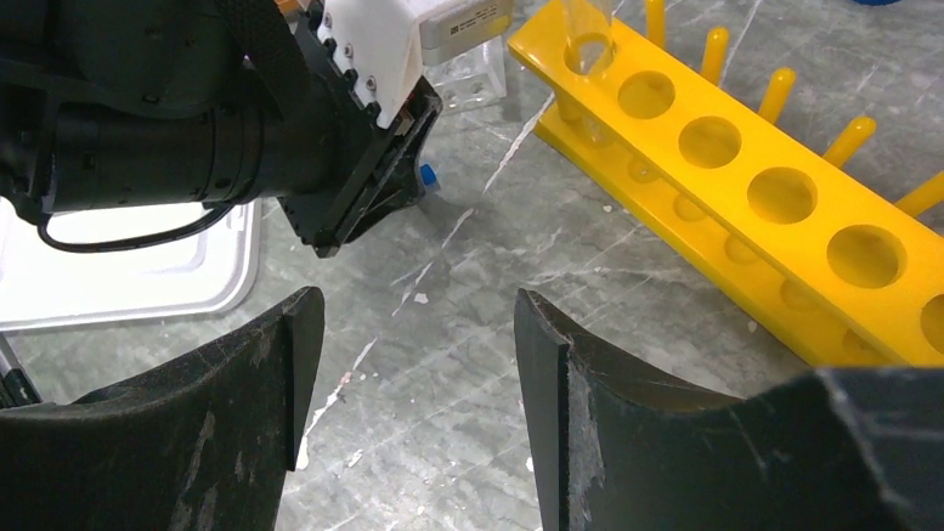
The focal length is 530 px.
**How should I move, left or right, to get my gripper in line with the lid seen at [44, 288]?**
Left.

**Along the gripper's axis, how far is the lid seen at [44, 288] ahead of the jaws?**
Around 16.1 cm.

